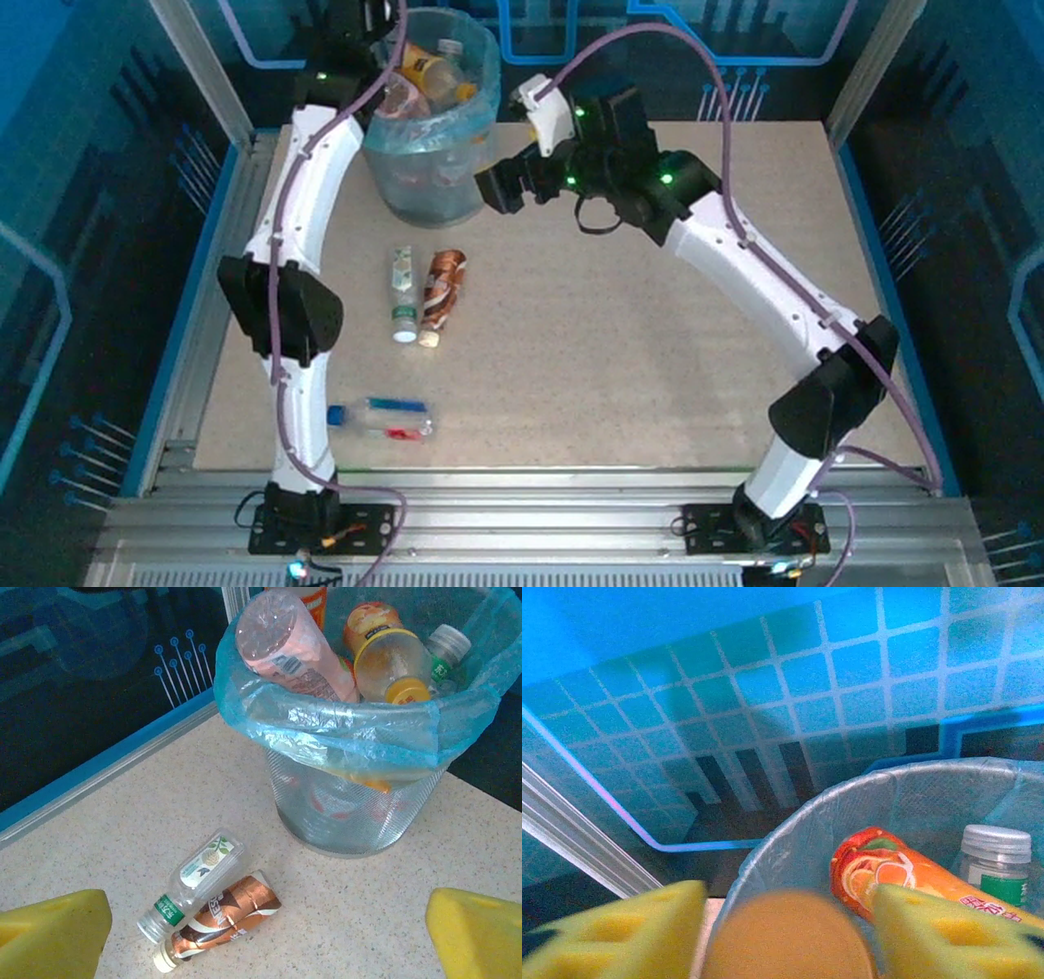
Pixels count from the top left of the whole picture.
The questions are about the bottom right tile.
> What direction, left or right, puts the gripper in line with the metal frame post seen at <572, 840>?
left
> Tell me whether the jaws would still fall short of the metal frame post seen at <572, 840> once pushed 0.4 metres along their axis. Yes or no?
no
